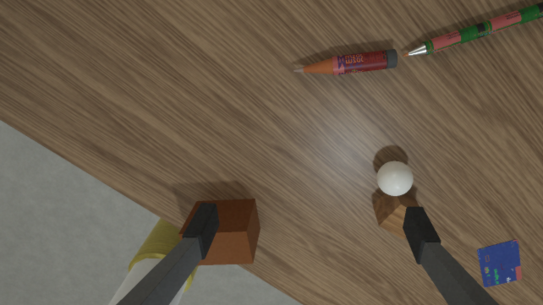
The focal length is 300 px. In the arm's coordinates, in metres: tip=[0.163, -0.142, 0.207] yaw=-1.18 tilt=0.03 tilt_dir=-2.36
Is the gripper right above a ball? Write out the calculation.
Ball: pixel (395, 178)
Where the gripper would land: (310, 110)
Offset right in the picture ≈ 0.093 m
Offset up in the picture ≈ -0.064 m
Picture right, in the arm's axes = (cos(yaw), sin(yaw)) = (cos(-1.18), sin(-1.18)) = (0.381, -0.925)
Picture up, in the arm's axes = (-sin(yaw), cos(yaw)) = (0.925, 0.381)
Move = offset right × picture right + offset up × picture up = 0.093 × (0.381, -0.925) + (-0.064) × (0.925, 0.381) = (-0.024, -0.110) m
Target = tip + move = (0.163, -0.142) + (-0.024, -0.110) = (0.139, -0.252) m
Distance to move = √((-0.024)² + (-0.110)²) = 0.113 m
Lined up (within 0.02 m)? 0.113 ≥ 0.02, so no
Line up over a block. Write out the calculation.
Block: pixel (393, 212)
Where the gripper would land: (310, 110)
Offset right in the picture ≈ 0.097 m
Offset up in the picture ≈ -0.109 m
Picture right, in the arm's axes = (cos(yaw), sin(yaw)) = (cos(-1.18), sin(-1.18)) = (0.381, -0.925)
Picture up, in the arm's axes = (-sin(yaw), cos(yaw)) = (0.925, 0.381)
Move = offset right × picture right + offset up × picture up = 0.097 × (0.381, -0.925) + (-0.109) × (0.925, 0.381) = (-0.064, -0.131) m
Target = tip + move = (0.163, -0.142) + (-0.064, -0.131) = (0.099, -0.273) m
Distance to move = √((-0.064)² + (-0.131)²) = 0.146 m
Already lined up (within 0.02 m)? 0.146 ≥ 0.02, so no
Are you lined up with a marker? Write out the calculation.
Marker: pixel (353, 62)
Where the gripper would land: (310, 110)
Offset right in the picture ≈ 0.040 m
Offset up in the picture ≈ 0.054 m
Picture right, in the arm's axes = (cos(yaw), sin(yaw)) = (cos(-1.18), sin(-1.18)) = (0.381, -0.925)
Picture up, in the arm's axes = (-sin(yaw), cos(yaw)) = (0.925, 0.381)
Move = offset right × picture right + offset up × picture up = 0.040 × (0.381, -0.925) + 0.054 × (0.925, 0.381) = (0.065, -0.016) m
Target = tip + move = (0.163, -0.142) + (0.065, -0.016) = (0.228, -0.158) m
Distance to move = √(0.065² + (-0.016)²) = 0.067 m
Lined up (within 0.02 m)? 0.067 ≥ 0.02, so no
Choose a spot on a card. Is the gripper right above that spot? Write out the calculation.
Card: pixel (500, 263)
Where the gripper would land: (310, 110)
Offset right in the picture ≈ 0.276 m
Offset up in the picture ≈ -0.230 m
Picture right, in the arm's axes = (cos(yaw), sin(yaw)) = (cos(-1.18), sin(-1.18)) = (0.381, -0.925)
Picture up, in the arm's axes = (-sin(yaw), cos(yaw)) = (0.925, 0.381)
Move = offset right × picture right + offset up × picture up = 0.276 × (0.381, -0.925) + (-0.230) × (0.925, 0.381) = (-0.108, -0.343) m
Target = tip + move = (0.163, -0.142) + (-0.108, -0.343) = (0.055, -0.485) m
Distance to move = √((-0.108)² + (-0.343)²) = 0.360 m
Lined up (within 0.02 m)? 0.360 ≥ 0.02, so no
